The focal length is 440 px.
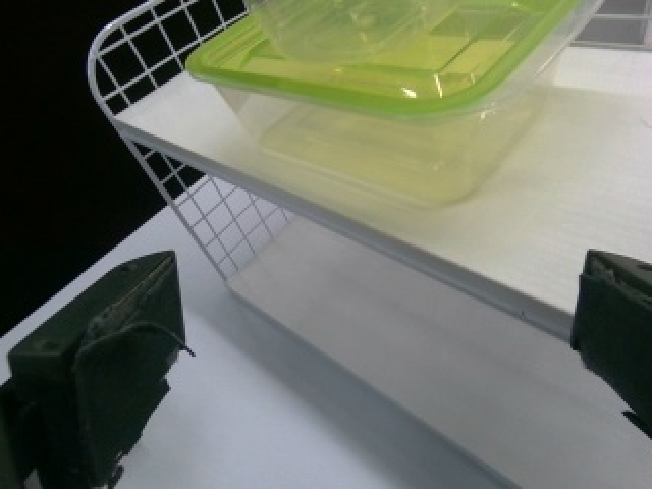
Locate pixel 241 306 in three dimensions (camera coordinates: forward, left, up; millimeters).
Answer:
(436, 82, -61)

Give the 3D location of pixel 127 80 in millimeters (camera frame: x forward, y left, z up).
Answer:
(1148, 510, 422)

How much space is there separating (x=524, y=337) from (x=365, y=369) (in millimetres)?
118

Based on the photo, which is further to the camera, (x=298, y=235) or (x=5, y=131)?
(x=5, y=131)

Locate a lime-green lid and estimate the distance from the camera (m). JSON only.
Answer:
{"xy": [398, 92], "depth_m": 0.133}

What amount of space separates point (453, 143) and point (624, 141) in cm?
6.7

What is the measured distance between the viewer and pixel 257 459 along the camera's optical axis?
329 mm

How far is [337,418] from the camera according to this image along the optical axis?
13.09 inches

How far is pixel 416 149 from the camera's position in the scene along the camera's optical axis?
0.546ft

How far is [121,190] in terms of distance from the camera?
1287 mm

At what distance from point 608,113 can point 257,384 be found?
312mm

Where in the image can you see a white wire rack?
(184, 184)

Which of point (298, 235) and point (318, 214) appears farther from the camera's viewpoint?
point (298, 235)

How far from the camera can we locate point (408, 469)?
294mm

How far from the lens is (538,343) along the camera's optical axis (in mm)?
308

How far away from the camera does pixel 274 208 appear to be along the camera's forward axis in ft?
1.688

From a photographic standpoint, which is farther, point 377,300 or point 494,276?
point 377,300

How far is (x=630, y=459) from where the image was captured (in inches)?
9.73

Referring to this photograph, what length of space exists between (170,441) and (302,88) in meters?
0.320
